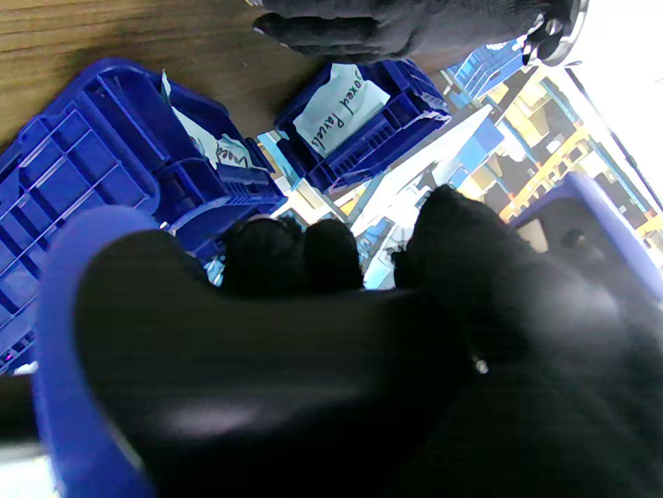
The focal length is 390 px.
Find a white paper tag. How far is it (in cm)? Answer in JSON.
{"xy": [349, 100], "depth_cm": 53.1}
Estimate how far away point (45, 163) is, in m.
0.263
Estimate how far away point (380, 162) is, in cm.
77.7
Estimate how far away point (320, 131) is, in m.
0.570
